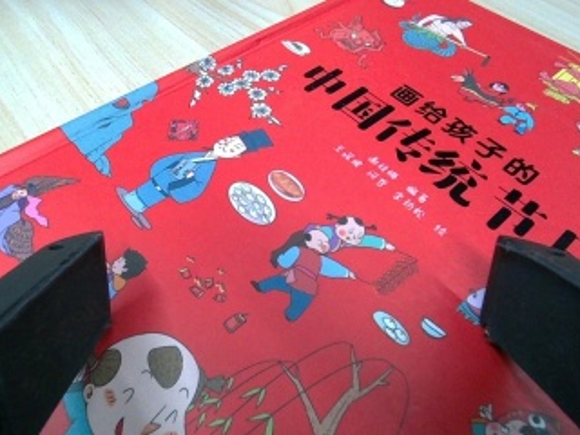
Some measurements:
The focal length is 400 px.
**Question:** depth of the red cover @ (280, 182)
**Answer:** 11.9cm

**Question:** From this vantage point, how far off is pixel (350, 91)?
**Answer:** 14.4cm

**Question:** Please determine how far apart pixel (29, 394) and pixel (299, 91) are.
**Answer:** 12.1cm

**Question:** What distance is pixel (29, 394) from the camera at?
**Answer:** 5.2cm

